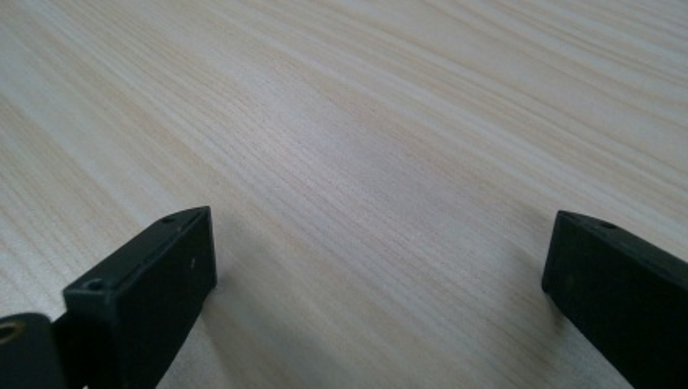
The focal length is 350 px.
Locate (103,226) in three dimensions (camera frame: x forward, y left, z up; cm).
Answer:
(10.6, 7.3, -0.9)

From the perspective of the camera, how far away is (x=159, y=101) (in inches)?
5.03

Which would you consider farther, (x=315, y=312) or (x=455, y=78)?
(x=455, y=78)

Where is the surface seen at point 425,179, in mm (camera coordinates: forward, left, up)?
(113, -27, 5)

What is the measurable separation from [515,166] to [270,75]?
0.093m

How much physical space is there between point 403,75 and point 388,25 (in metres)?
0.029

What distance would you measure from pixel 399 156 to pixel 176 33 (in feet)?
0.350

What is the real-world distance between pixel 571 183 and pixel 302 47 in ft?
0.356

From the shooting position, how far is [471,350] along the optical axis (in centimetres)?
9.0

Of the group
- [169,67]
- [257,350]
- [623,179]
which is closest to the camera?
[257,350]

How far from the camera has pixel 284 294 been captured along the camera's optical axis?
0.317ft

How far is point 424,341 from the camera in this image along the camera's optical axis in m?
0.091

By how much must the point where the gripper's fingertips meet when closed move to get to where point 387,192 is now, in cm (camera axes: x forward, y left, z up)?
(-0.2, -0.5, 0.9)

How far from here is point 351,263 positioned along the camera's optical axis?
100 millimetres

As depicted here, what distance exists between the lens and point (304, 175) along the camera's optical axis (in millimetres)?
113

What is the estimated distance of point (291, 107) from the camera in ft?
0.414

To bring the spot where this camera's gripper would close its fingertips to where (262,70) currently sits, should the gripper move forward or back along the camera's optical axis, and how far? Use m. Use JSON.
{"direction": "forward", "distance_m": 0.022}

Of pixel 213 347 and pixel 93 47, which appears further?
pixel 93 47

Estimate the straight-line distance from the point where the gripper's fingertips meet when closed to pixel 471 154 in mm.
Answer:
40

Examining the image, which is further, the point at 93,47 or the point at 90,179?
the point at 93,47

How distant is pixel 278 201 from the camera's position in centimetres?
10.9

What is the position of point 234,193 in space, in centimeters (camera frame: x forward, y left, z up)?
(11.1, 3.4, 0.1)

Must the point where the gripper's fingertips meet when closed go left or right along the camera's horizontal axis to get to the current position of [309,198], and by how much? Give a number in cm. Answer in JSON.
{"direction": "left", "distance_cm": 1.9}

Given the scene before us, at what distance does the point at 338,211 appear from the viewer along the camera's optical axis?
0.108 m

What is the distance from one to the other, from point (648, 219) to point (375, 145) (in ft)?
0.283

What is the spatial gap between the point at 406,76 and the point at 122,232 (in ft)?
0.360

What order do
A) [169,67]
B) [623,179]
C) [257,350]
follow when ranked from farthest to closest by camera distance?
[169,67] > [623,179] > [257,350]
